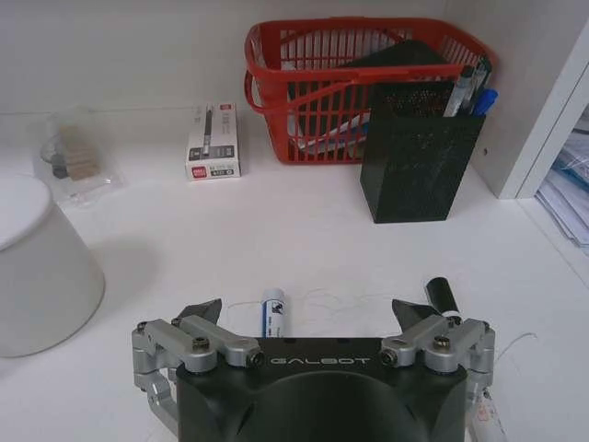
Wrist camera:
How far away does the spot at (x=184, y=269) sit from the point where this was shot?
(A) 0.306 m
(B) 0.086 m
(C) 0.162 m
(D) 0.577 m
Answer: (A) 0.306 m
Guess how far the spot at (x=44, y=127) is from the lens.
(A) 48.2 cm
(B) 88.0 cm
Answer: (A) 48.2 cm
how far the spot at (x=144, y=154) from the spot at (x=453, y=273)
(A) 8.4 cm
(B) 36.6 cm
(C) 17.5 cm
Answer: (B) 36.6 cm
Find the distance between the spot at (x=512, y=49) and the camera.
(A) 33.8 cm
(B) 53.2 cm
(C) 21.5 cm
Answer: (A) 33.8 cm
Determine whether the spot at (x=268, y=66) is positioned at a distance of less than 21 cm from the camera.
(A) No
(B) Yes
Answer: (A) No
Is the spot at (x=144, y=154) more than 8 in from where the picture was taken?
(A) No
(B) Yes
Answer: (B) Yes
